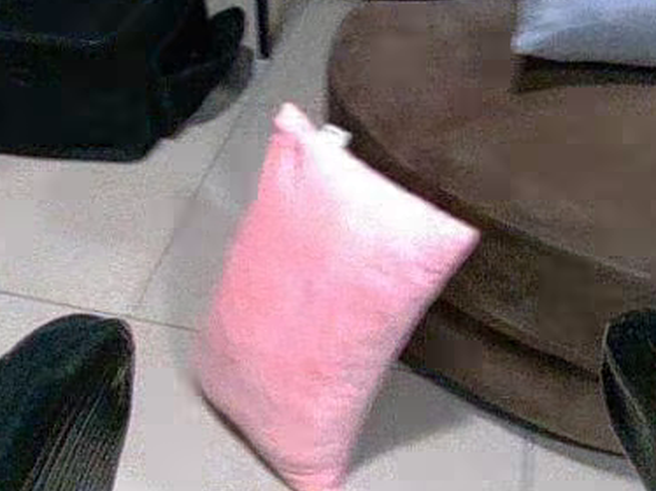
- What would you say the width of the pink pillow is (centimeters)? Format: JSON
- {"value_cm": 21.2}
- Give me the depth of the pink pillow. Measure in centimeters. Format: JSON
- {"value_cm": 69.1}
